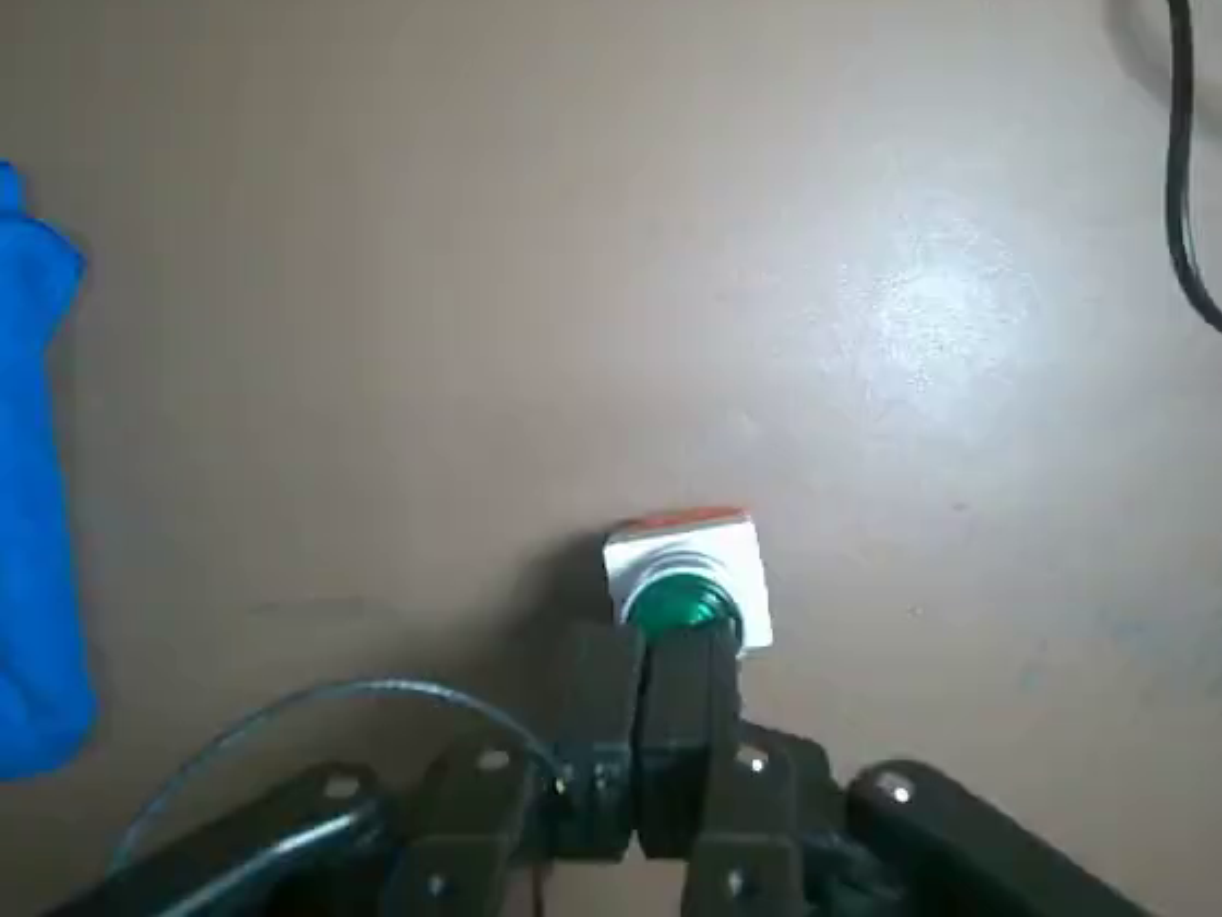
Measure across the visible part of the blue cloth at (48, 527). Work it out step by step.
Physical span: about 15.3 cm
Endpoints: (48, 228), (48, 769)
Apparent span = 769 - 228 = 541 px
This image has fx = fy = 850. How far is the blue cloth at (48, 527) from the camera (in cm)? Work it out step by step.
Depth = focal length * physical span / apparent span = 850 * 15.3 / 541 = 24.0 cm
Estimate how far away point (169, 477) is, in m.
0.248
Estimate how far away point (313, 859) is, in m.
0.087
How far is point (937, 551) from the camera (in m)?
0.246
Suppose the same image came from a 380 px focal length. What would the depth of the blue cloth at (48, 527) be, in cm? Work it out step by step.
Depth = focal length * physical span / apparent span = 380 * 15.3 / 541 = 10.7 cm
